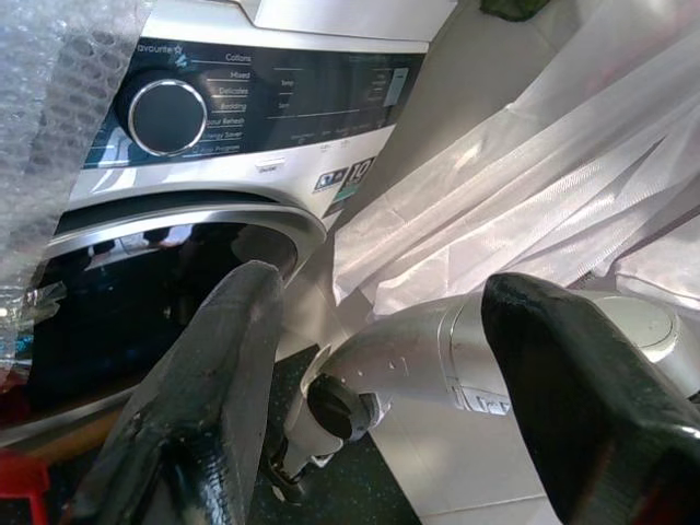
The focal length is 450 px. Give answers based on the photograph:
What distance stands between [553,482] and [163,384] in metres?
0.063

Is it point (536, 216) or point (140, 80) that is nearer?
point (140, 80)

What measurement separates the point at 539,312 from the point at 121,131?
28.3 centimetres

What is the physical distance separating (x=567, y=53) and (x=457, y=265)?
0.256 m

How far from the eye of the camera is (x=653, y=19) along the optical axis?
0.387m

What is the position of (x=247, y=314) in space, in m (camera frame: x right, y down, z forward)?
(-0.018, 0.009, 0.074)

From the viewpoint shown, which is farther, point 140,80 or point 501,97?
point 501,97

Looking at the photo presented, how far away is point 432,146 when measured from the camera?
0.600 metres

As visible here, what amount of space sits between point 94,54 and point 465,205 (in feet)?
1.377

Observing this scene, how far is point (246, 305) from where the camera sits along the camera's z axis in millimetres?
76

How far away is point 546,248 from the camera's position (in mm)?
488

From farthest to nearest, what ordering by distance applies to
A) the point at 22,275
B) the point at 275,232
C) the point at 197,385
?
1. the point at 275,232
2. the point at 22,275
3. the point at 197,385

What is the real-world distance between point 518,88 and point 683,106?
0.548 feet

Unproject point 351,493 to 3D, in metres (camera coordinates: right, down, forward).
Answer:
(-0.004, 0.493, 0.938)

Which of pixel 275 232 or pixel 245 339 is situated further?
pixel 275 232

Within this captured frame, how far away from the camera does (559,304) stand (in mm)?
76

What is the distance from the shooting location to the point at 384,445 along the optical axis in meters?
1.043

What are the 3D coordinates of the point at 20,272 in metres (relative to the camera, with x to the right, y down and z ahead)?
(-0.190, 0.006, 0.251)

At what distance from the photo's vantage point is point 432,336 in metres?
0.423

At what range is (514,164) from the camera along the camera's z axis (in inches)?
18.90

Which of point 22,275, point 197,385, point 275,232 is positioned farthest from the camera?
point 275,232

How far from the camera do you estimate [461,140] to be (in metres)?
0.550

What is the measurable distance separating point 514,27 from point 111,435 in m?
0.551
